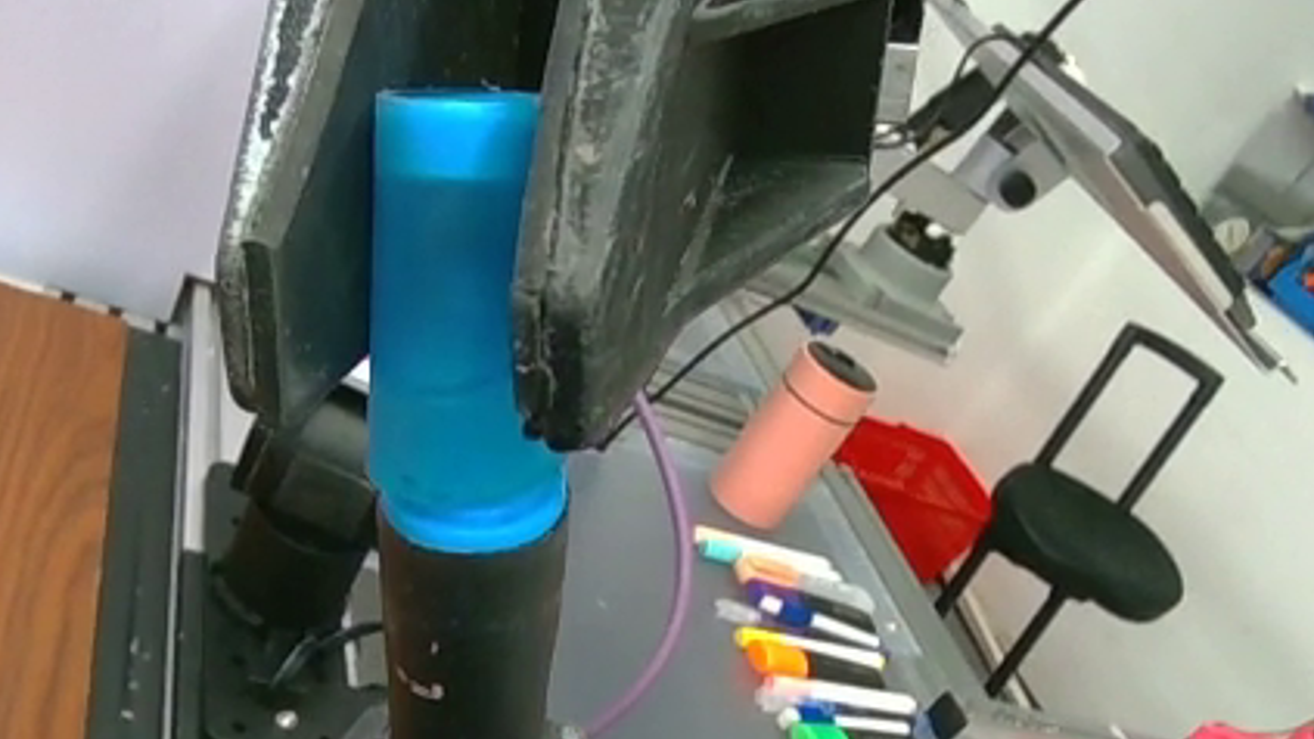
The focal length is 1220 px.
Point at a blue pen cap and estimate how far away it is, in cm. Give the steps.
Location: (451, 464)
Endpoints: (469, 91), (469, 551)
Apparent size = 551 - 91 = 460 px
Physical size ≈ 3.5 cm
Depth = focal length · physical size / apparent size = 1220 · 3.5 / 460 = 9.3 cm
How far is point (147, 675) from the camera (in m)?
0.547
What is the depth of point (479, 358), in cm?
9.2
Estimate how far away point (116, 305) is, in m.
0.804
